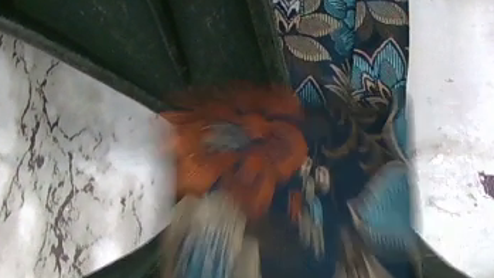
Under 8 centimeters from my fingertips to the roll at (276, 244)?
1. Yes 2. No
1. Yes
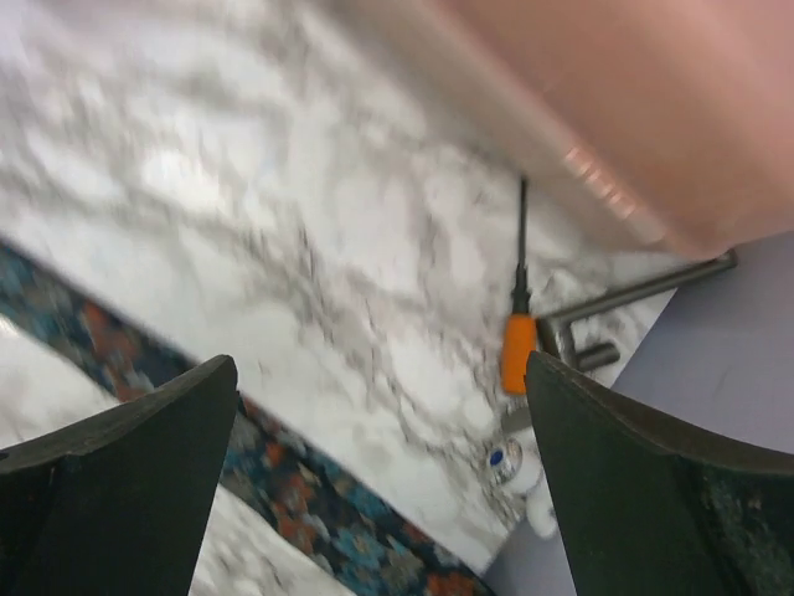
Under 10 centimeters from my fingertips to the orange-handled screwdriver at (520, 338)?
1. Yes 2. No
2. No
